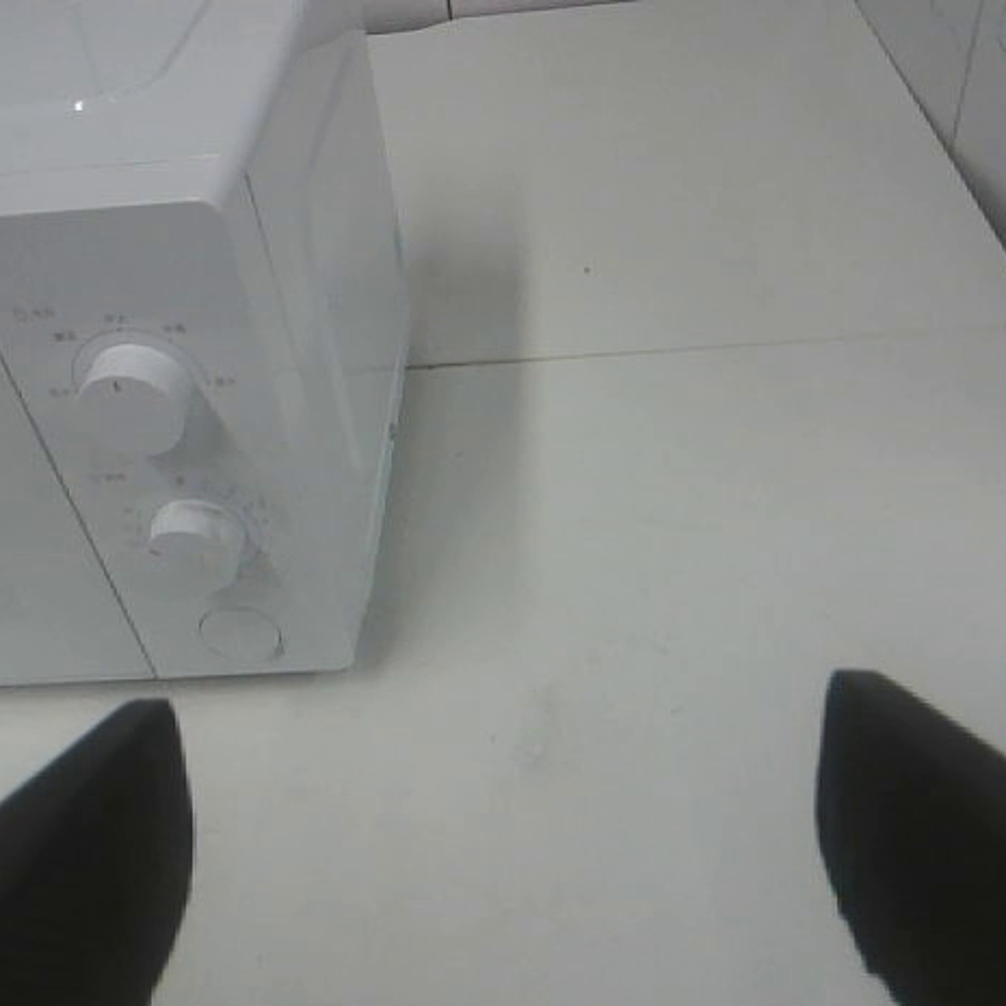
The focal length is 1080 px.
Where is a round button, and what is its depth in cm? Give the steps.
Pixel: (137, 390)
Endpoints: (82, 380), (186, 415)
Size in pixels = √((186 - 82)² + (415 - 380)²) = 110 px
True size ≈ 3.5 cm
Distance = focal length · true size / size in pixels = 1080 · 3.5 / 110 = 34.4 cm
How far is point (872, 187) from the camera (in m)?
0.790
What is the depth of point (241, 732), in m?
0.483
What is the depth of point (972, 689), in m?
0.477
